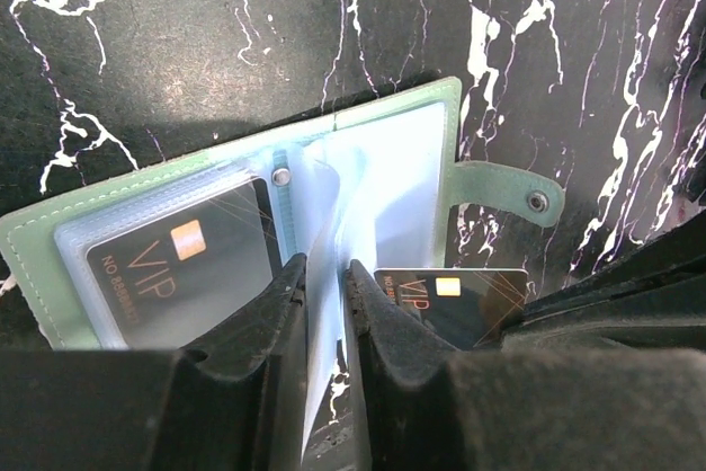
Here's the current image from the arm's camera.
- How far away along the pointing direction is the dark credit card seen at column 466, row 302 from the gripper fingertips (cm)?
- Roughly 0.7 centimeters
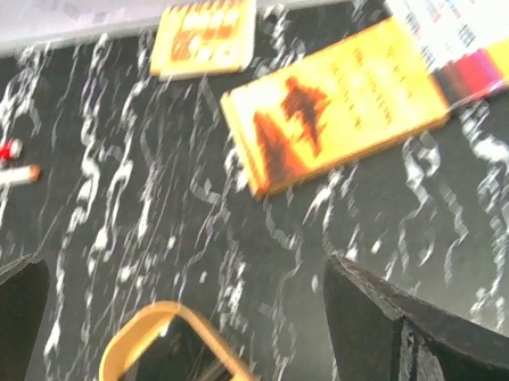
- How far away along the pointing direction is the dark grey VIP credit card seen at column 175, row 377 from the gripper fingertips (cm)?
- Roughly 7.5 centimeters
